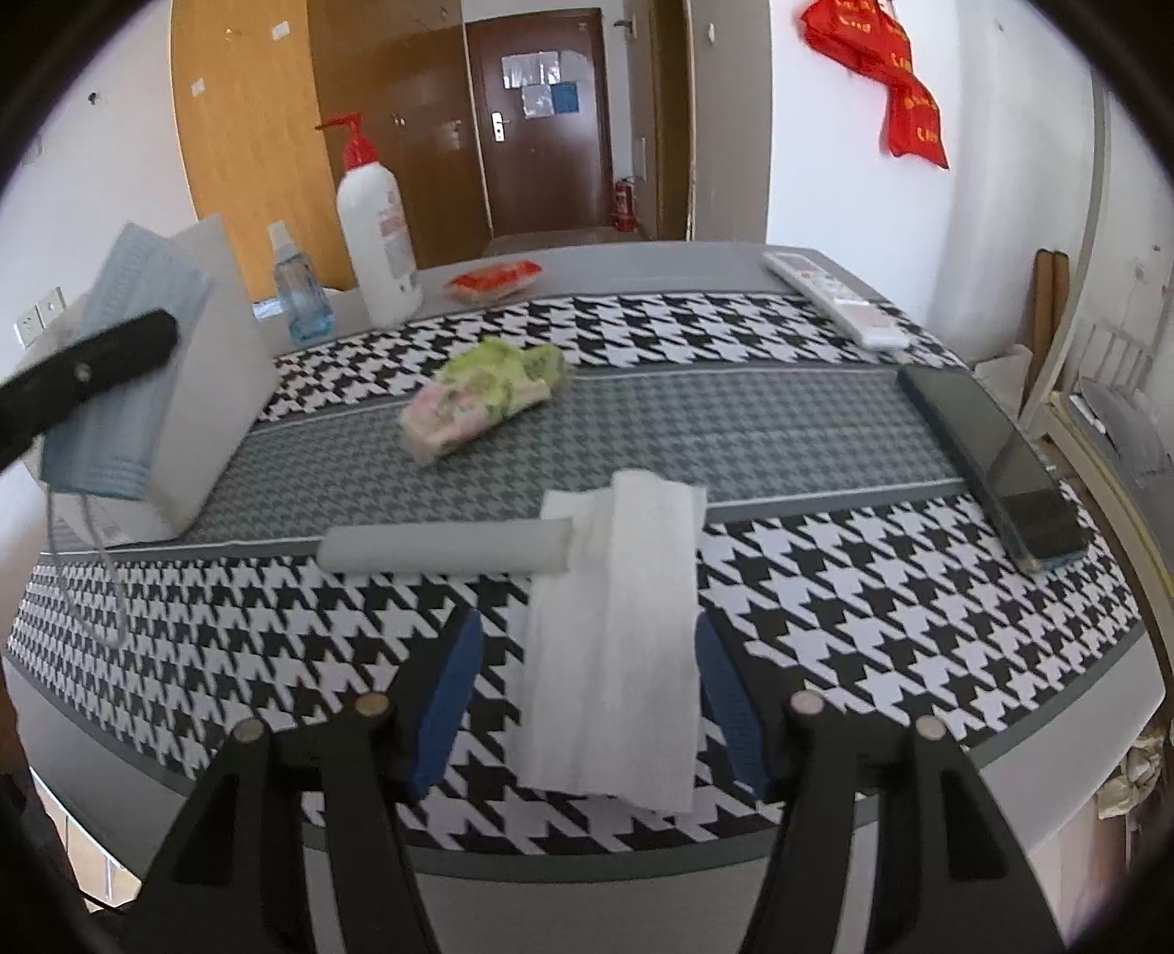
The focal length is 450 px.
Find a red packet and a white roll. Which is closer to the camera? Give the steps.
Red packet: at (496, 279), depth ≈ 32.8 cm
White roll: at (448, 547), depth ≈ 16.4 cm
Comparison: 16.4 < 32.8
Closer: white roll
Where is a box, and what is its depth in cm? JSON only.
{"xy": [213, 382], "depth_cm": 21.4}
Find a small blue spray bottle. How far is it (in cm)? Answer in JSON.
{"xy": [298, 294], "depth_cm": 32.1}
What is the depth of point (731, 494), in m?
0.183
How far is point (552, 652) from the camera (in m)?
0.140
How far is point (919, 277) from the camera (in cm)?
107.7
